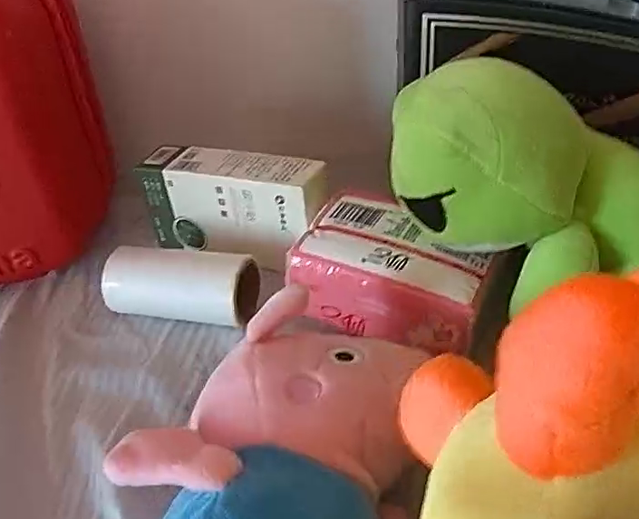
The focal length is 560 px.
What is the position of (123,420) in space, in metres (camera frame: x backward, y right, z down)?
(-0.301, -0.116, 0.088)

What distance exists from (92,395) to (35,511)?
0.083 meters

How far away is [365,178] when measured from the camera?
48.6 cm

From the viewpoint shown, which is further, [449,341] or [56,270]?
[56,270]

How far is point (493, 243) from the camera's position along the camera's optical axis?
0.268 meters

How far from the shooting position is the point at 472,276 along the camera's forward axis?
0.966 ft

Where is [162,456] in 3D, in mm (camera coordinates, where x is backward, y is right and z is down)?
(-189, -59, 69)

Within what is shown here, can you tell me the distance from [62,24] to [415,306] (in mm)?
320

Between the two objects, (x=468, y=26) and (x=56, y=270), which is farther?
(x=56, y=270)

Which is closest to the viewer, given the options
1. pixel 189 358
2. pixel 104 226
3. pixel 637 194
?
pixel 637 194

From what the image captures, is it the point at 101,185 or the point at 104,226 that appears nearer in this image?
the point at 101,185

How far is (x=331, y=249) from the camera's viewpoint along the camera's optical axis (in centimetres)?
32.1

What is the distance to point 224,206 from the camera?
14.92 inches

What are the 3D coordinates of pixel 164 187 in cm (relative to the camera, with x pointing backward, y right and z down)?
(-39.2, -11.1, -5.5)

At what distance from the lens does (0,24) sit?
29.8 centimetres

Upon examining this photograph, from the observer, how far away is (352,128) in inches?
19.73

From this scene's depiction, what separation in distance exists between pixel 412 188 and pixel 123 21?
12.79 inches

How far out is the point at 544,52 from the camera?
1.060ft

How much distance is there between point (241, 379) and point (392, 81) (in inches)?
13.25

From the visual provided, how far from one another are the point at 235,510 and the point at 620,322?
0.432ft

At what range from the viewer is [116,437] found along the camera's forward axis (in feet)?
0.960

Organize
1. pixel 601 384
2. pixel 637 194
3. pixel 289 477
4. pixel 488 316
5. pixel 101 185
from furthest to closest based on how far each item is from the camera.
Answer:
pixel 101 185 > pixel 488 316 > pixel 637 194 > pixel 289 477 > pixel 601 384

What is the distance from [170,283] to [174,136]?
210 millimetres
